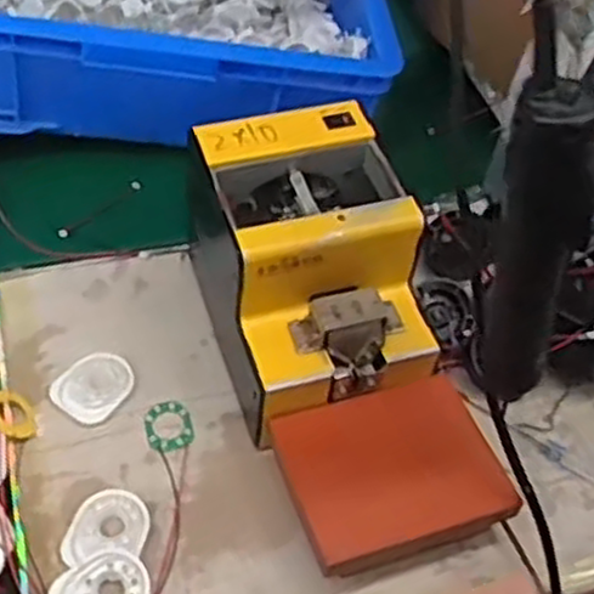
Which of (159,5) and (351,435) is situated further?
(159,5)

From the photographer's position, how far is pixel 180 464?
1.966 feet

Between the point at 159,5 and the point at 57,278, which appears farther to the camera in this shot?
the point at 159,5

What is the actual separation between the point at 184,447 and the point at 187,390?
47 mm

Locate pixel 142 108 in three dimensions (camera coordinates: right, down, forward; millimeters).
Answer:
(-131, -159, 735)

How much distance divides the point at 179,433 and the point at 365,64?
335 mm

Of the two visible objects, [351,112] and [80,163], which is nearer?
[351,112]

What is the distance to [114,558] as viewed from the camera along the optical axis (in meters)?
0.54

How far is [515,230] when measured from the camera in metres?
0.43

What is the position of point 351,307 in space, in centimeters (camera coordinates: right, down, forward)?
(3.5, 0.7, 56.4)

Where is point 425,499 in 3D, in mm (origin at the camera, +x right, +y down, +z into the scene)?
(79, 124, 550)

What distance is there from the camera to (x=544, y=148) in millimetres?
387

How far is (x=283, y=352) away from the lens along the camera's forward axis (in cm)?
56.9

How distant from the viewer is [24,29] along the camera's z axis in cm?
67.7

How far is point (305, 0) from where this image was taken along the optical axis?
86.1 centimetres

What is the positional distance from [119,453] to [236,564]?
112mm

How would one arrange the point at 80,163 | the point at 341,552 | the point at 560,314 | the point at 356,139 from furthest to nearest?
the point at 80,163 → the point at 560,314 → the point at 356,139 → the point at 341,552

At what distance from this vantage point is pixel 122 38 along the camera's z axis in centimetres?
69.6

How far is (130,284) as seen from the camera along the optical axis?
0.69 meters

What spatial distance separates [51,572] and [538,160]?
0.38 meters

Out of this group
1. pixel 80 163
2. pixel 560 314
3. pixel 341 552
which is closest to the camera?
pixel 341 552

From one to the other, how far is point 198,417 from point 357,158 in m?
0.21

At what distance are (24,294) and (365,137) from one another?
28.5 centimetres
